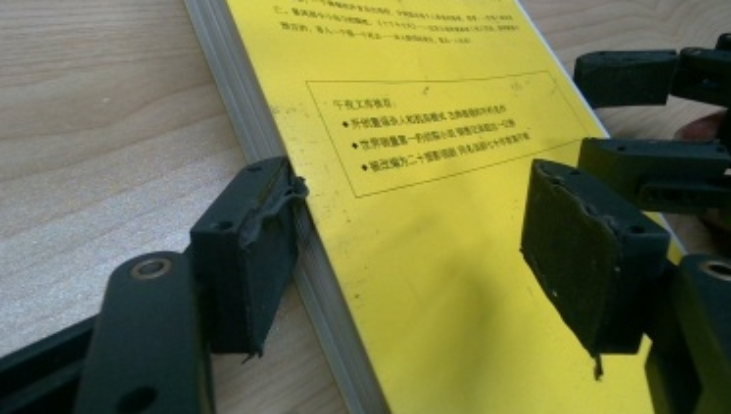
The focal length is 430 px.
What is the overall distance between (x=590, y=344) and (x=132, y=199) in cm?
10.7

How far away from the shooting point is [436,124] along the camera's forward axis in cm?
13.5

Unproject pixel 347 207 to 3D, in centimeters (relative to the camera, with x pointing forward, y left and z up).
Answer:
(9.5, 0.4, 0.0)

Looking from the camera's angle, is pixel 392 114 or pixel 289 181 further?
pixel 392 114

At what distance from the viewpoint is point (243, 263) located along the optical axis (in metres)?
0.070

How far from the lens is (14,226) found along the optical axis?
3.81 inches

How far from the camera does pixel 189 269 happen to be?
2.76 inches

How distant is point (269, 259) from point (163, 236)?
0.043 m

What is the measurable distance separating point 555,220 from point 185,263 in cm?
7.1

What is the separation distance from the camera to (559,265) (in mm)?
86

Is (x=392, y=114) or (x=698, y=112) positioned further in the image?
(x=698, y=112)

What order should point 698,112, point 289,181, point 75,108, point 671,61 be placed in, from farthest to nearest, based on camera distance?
point 698,112 → point 671,61 → point 75,108 → point 289,181

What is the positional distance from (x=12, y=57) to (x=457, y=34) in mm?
138

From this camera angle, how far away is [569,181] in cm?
8.6

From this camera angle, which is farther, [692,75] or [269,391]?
[692,75]

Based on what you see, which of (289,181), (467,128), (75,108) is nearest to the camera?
(289,181)

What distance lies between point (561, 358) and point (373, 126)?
0.078 meters

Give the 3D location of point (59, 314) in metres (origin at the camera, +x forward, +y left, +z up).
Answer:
(0.093, 0.065, -0.023)

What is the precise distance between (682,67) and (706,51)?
0.035ft

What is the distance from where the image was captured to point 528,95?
163 mm

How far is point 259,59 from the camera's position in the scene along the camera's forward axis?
11.4 centimetres

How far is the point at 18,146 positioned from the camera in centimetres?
10.4

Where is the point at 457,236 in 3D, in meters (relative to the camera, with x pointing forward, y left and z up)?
(0.106, -0.023, -0.007)
